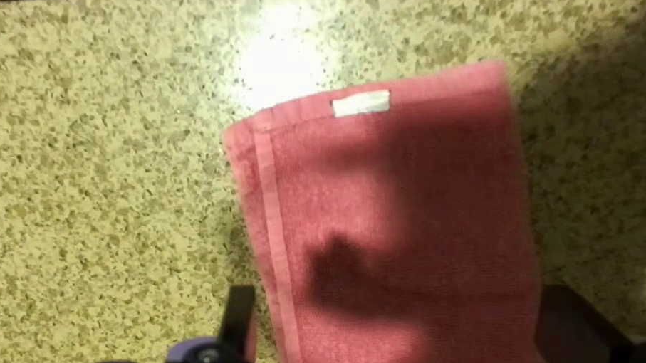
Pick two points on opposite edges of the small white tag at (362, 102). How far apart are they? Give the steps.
Actual size: about 2.9 cm
Opposite edges: (332, 107), (389, 99)
Size in pixels = sqrt((389 - 332)^2 + (107 - 99)^2) = 58 px
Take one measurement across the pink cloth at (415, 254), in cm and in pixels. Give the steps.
Actual size: about 14.9 cm
Opposite edges: (262, 283), (531, 233)
Size in pixels = sqrt((531 - 262)^2 + (283 - 233)^2) = 274 px
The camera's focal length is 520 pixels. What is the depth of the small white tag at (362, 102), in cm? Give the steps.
Depth = focal length * actual size / size in pixels = 520 * 2.9 / 58 = 26.0 cm
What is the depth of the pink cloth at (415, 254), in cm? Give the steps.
Depth = focal length * actual size / size in pixels = 520 * 14.9 / 274 = 28.3 cm
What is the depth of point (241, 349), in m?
0.126
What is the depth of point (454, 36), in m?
0.265
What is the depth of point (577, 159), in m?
0.273
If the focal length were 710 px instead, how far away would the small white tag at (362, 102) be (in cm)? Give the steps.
Depth = focal length * actual size / size in pixels = 710 * 2.9 / 58 = 35.5 cm
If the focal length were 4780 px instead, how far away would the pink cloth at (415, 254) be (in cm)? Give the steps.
Depth = focal length * actual size / size in pixels = 4780 * 14.9 / 274 = 259.9 cm
